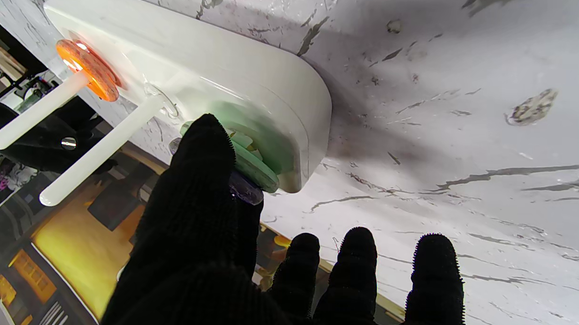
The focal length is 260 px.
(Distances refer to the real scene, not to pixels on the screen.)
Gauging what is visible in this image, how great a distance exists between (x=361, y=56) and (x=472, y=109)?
0.141 ft

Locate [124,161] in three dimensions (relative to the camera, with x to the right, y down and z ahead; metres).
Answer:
(-0.683, -0.004, 1.045)

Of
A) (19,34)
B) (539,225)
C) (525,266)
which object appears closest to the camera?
(539,225)

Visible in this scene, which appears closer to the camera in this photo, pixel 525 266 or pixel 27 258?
pixel 525 266

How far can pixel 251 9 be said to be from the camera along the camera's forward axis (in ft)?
0.374

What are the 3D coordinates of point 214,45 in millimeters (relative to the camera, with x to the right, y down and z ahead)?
(-35, -55, 123)

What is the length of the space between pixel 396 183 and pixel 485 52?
8.5 cm

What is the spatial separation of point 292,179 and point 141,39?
0.347 feet

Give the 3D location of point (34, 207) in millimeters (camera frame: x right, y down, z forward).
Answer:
(-1079, 191, 1032)

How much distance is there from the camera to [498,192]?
0.112 metres

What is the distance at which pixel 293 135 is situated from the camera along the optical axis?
110mm

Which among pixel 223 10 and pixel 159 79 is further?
pixel 159 79

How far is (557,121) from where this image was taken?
0.079 meters

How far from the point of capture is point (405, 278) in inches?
10.46

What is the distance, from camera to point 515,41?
7.1cm

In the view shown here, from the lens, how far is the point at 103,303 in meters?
0.760

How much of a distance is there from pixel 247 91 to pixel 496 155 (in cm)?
9.9

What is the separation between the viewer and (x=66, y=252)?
88.2cm

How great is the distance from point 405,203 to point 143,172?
3.440 feet

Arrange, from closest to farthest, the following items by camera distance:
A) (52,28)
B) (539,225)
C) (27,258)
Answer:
(539,225) < (52,28) < (27,258)

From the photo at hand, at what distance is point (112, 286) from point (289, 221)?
0.755 m

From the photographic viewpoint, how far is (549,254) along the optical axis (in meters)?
0.122
